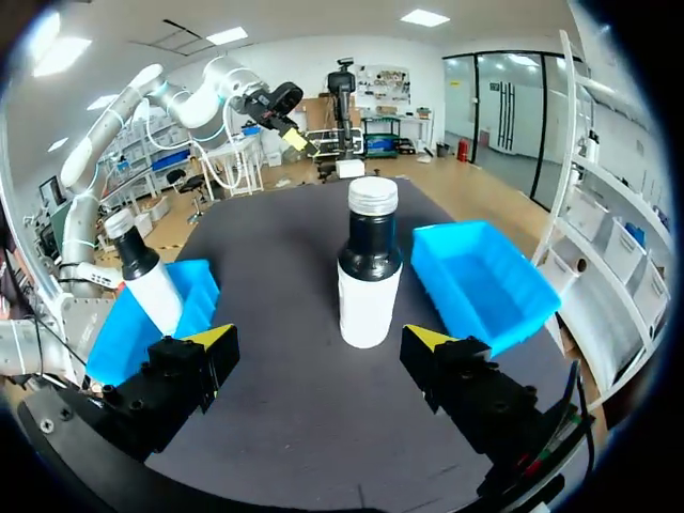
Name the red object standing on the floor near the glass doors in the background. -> A fire extinguisher
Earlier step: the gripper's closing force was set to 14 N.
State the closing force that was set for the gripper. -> 14 N
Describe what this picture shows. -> A wide-angle view over a gripper's two jaws shows a dark table with bottles and plastic trays in a lab, with a white robot arm on the left and shelves on the right.
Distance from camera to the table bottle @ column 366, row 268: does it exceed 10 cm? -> Yes.
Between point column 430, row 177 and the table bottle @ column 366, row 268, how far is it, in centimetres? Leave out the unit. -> 314
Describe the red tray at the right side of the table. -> The tray at the right side of the table is blue, not red, and it looks empty.
